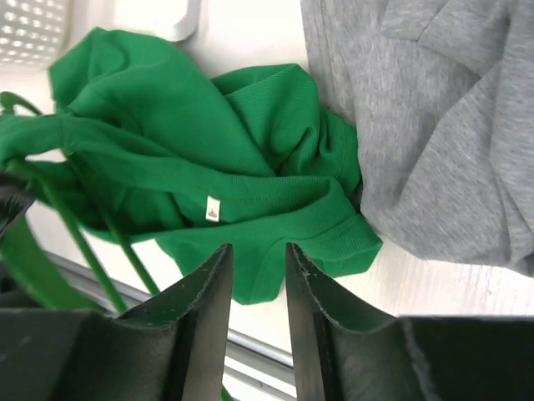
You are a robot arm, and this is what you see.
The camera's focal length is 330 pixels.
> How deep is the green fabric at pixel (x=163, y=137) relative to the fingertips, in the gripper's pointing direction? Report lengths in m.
0.138
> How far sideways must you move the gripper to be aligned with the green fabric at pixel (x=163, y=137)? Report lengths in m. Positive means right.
-0.082
